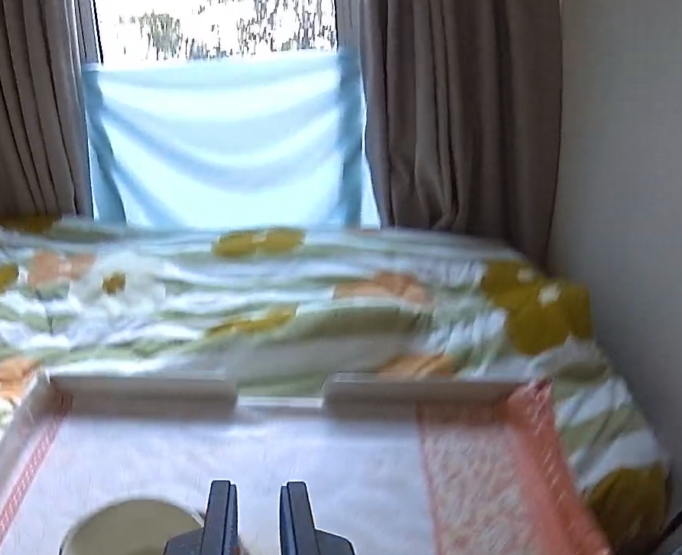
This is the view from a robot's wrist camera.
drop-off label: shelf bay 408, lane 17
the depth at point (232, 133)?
About 5.3 feet.
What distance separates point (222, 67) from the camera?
About 5.1 feet.
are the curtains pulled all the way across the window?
no, they're open
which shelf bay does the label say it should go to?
it should go to shelf bay 408.
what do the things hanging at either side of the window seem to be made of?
they seem to be made of a heavy fabric.
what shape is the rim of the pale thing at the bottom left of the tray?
its rim looks round.
